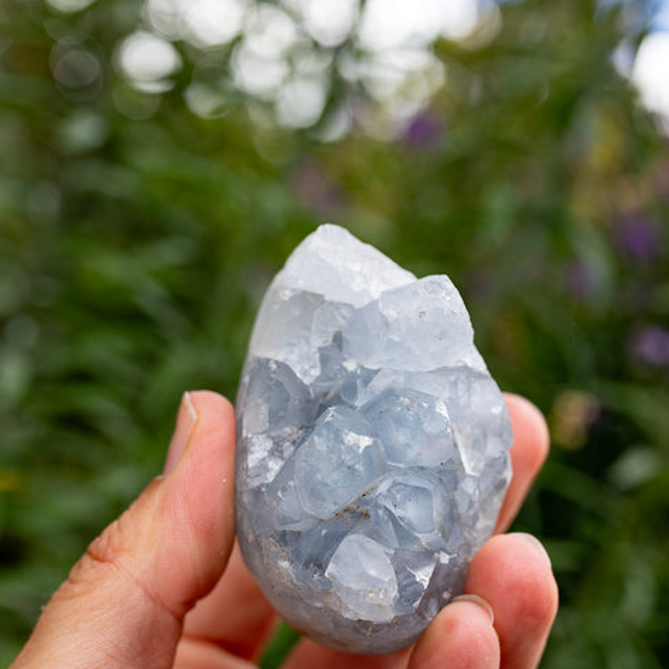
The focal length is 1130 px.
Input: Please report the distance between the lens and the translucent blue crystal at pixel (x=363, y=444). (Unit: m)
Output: 0.184
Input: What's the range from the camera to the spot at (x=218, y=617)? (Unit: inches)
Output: 9.6
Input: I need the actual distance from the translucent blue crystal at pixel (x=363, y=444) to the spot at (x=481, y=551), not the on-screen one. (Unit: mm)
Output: 31
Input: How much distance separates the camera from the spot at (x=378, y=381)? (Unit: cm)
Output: 19.1
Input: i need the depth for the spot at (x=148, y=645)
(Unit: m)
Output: 0.186
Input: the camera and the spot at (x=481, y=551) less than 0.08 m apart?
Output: No
